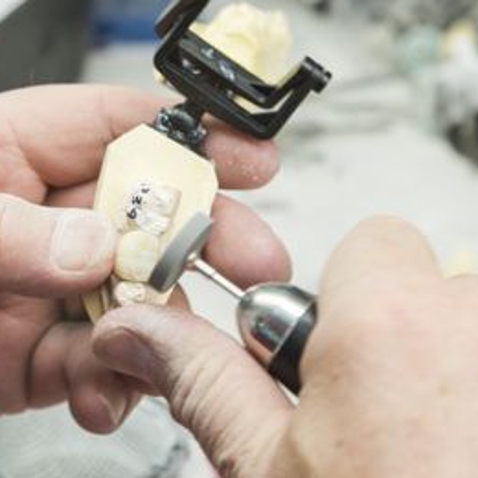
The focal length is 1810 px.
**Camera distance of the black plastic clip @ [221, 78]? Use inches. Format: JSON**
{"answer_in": 19.7}

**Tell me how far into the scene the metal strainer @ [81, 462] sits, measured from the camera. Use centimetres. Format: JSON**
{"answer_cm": 59.0}

